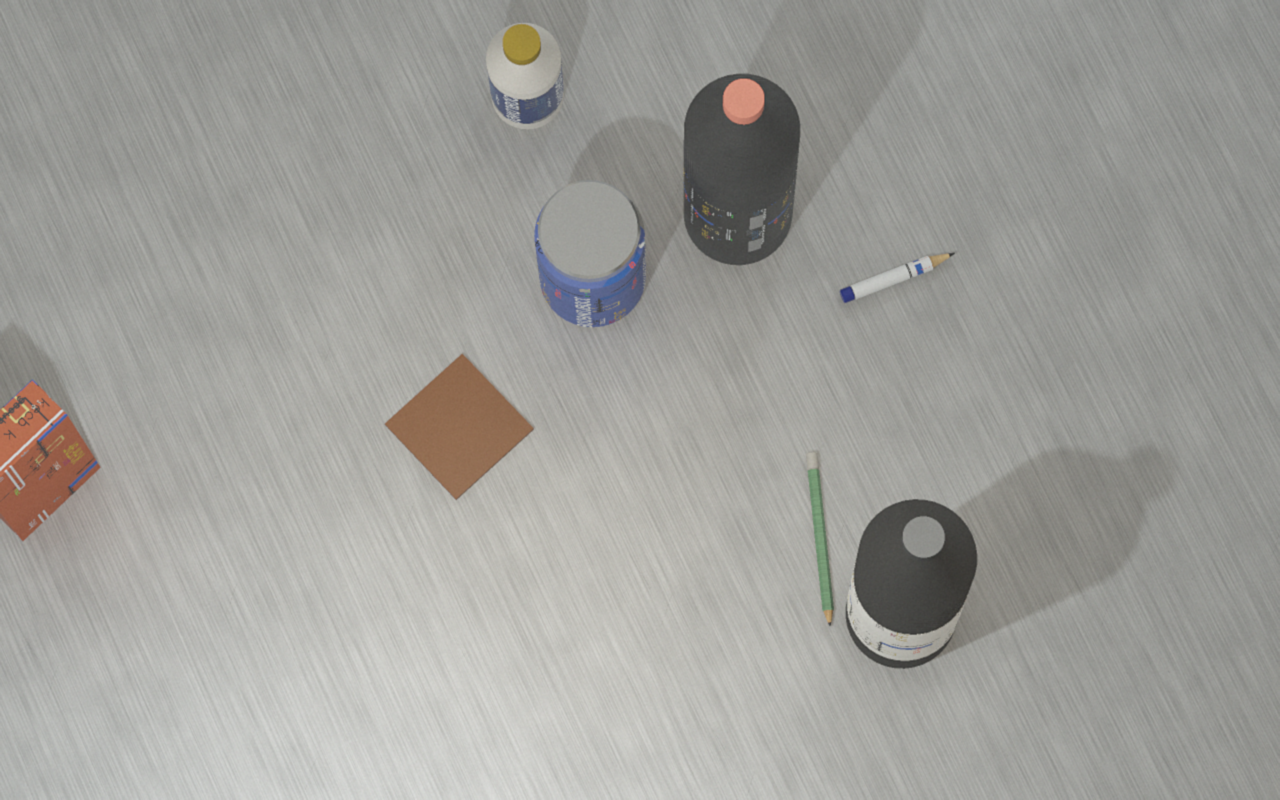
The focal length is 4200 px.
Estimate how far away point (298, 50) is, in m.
3.42
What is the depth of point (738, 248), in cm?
332.3
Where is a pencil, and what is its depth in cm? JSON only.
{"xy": [820, 535], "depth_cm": 331.4}
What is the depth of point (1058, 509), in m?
3.33
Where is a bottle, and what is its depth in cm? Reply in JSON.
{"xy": [910, 583], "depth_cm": 304.4}
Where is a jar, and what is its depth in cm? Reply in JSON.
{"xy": [590, 253], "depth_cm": 322.4}
